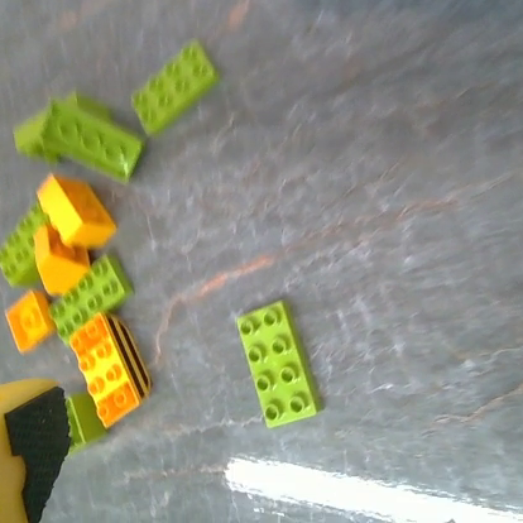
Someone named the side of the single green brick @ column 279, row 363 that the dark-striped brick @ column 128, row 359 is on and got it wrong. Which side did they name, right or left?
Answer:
Right
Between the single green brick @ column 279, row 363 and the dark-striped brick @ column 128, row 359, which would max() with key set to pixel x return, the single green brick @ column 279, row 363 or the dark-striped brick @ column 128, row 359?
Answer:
The single green brick
